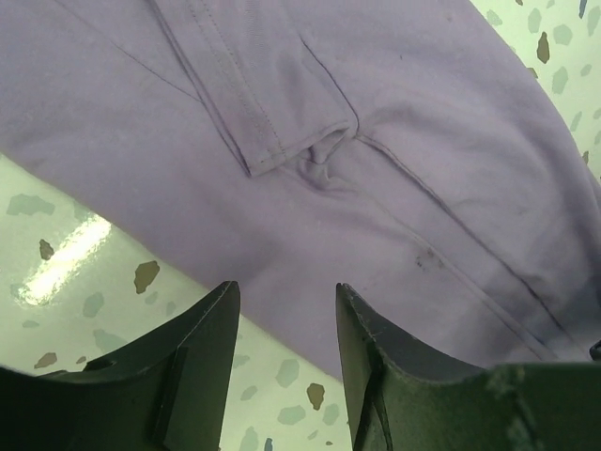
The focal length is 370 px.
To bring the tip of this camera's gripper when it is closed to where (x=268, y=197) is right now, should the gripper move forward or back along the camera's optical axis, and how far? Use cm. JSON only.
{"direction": "forward", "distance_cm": 6.1}

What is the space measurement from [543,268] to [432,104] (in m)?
0.165

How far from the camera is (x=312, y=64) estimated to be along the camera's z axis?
8.08 inches

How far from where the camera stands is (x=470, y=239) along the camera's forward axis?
0.262 metres

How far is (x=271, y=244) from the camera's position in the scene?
215 millimetres

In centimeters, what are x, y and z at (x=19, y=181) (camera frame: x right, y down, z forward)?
(-13.5, -2.2, 17.0)

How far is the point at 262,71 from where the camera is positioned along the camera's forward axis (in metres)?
0.197

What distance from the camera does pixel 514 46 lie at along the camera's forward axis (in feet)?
0.812

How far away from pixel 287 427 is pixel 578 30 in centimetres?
34.6

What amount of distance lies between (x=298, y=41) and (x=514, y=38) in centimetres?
15.5

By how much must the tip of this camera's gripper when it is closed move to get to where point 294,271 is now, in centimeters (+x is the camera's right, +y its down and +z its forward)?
(0.1, 0.1, 7.4)

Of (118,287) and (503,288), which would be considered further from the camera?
(503,288)

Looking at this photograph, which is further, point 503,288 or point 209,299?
point 503,288

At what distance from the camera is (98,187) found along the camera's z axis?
18.1 cm

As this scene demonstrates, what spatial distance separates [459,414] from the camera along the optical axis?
40mm

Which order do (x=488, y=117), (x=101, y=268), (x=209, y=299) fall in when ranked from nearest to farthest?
(x=209, y=299), (x=101, y=268), (x=488, y=117)

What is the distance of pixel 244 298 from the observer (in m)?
0.215

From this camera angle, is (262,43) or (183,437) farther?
(262,43)

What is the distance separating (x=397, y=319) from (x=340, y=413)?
7.6 cm

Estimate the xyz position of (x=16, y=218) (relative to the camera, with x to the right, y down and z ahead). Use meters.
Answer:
(-0.138, -0.005, 0.172)

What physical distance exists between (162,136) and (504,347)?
0.955 feet

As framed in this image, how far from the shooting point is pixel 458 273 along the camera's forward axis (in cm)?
26.4

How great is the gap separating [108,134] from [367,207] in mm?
149

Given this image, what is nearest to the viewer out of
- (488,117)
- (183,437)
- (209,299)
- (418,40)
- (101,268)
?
(183,437)

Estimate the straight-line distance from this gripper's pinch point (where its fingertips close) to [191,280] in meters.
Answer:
0.079

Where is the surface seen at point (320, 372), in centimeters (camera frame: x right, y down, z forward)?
(0.9, 9.4, 24.0)

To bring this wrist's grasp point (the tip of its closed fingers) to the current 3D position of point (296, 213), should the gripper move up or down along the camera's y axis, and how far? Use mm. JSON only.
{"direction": "up", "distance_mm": 33}
